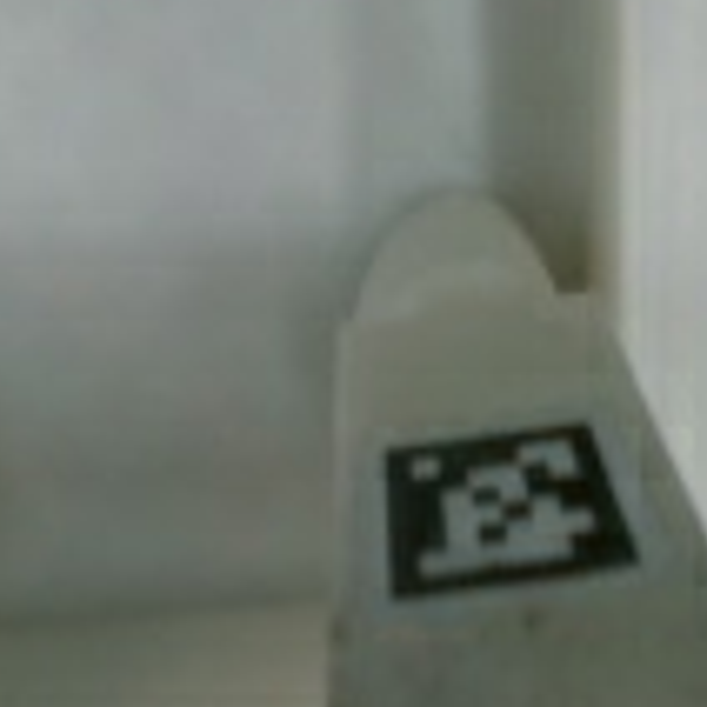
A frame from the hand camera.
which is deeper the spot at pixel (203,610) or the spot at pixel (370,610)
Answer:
spot at pixel (203,610)
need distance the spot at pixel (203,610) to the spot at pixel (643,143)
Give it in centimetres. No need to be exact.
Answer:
8
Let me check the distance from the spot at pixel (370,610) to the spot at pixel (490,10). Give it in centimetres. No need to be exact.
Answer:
8
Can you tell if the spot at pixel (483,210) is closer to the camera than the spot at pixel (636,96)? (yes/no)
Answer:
no
